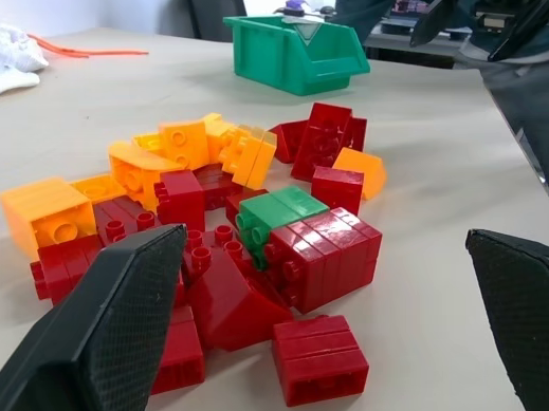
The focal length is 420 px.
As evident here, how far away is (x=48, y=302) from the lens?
20.8cm

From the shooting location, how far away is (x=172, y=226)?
0.327 feet

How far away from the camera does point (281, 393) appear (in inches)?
6.19

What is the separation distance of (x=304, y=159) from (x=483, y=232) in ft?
0.773

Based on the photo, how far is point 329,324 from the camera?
17.3 centimetres

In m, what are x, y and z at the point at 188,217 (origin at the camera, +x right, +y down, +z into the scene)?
(-0.047, 0.007, 0.233)

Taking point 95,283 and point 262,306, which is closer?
point 95,283

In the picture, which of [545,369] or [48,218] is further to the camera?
[48,218]

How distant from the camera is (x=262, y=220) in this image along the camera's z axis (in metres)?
0.207

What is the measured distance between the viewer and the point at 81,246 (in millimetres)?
206

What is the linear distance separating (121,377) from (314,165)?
0.264 meters

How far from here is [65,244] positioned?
20.8cm

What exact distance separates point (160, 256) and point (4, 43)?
61.0 centimetres

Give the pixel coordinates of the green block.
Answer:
(280, 218)

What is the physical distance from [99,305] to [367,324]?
15.2cm

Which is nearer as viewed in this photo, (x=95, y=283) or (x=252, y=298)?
(x=95, y=283)

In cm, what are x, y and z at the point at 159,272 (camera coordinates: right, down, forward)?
(-2.3, 1.4, 8.6)

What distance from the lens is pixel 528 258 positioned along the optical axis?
0.075 meters
